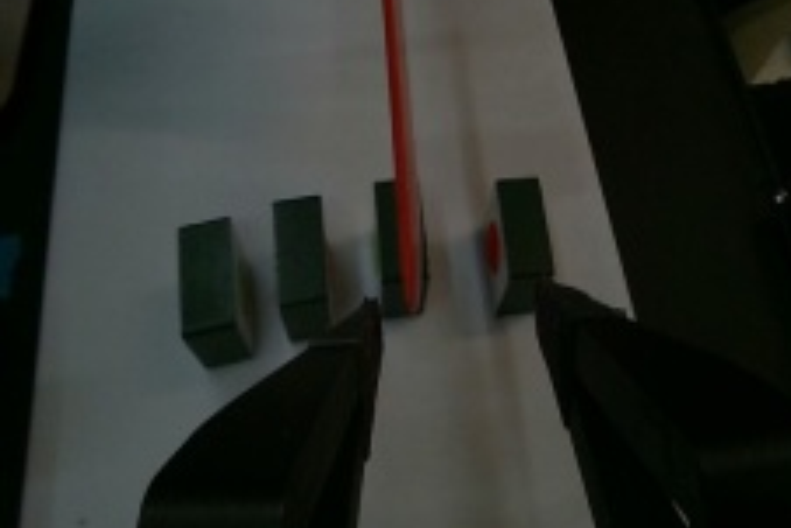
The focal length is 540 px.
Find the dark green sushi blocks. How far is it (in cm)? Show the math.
Position in the image: (309, 267)
Opposite edges: (276, 270), (322, 267)
Apparent span = sqrt((322 - 276)^2 + (270 - 267)^2) = 46 px
Actual span: about 1.7 cm
Distance from the camera = focal length * actual span / apparent span = 540 * 1.7 / 46 = 20.0 cm
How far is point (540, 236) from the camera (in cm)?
22.0
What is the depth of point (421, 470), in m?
0.21
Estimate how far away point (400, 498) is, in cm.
20.7
